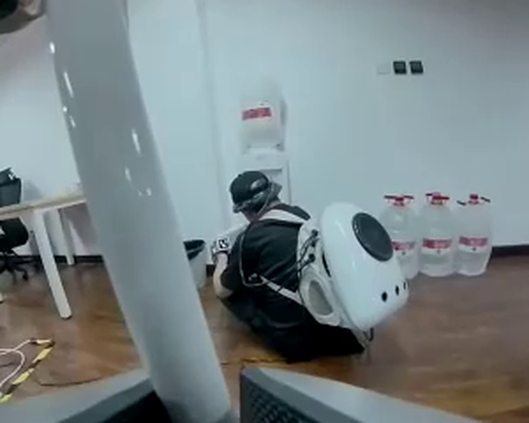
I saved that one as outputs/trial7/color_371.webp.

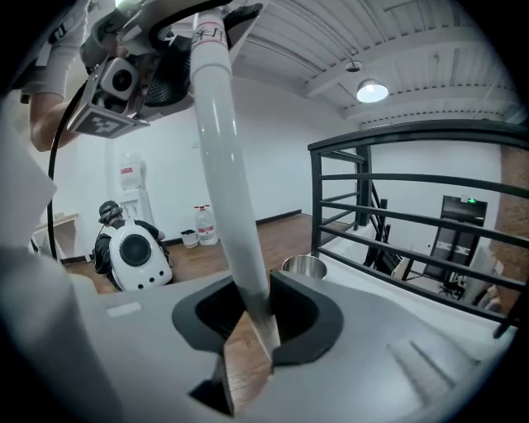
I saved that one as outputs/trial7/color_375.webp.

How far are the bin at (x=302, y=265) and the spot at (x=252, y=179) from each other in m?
approximately 1.58 m
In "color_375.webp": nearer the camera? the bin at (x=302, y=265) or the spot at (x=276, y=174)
the bin at (x=302, y=265)
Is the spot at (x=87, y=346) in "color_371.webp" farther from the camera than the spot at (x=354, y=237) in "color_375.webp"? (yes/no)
yes
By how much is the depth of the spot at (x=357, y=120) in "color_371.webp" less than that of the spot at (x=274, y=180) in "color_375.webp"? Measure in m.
0.39 m
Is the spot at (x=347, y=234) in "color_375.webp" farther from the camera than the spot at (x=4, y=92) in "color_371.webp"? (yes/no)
no
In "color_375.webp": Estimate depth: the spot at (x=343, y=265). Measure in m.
approximately 0.80 m
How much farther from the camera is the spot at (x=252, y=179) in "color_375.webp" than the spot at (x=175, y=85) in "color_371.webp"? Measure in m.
0.32 m
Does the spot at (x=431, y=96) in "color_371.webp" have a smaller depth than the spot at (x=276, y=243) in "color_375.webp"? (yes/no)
no
